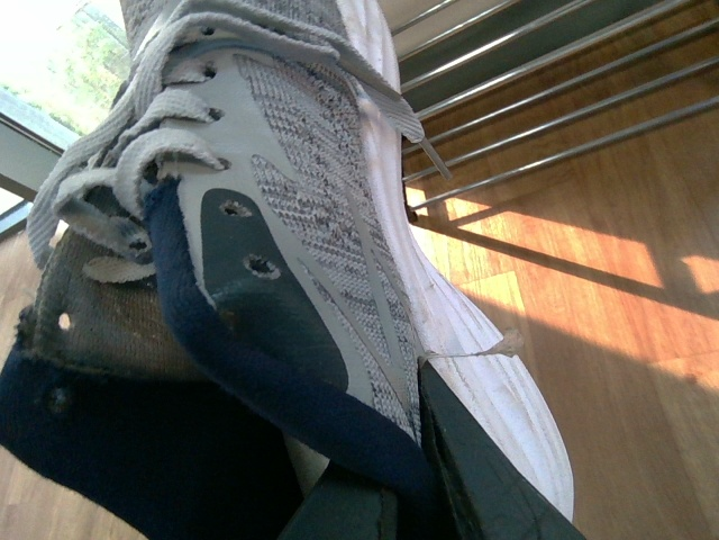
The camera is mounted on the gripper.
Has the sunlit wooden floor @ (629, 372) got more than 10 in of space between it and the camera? Yes
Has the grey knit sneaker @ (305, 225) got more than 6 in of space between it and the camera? No
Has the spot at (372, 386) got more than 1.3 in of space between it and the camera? Yes
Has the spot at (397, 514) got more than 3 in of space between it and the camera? No
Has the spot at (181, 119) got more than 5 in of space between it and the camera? No
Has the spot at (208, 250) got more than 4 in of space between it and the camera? No
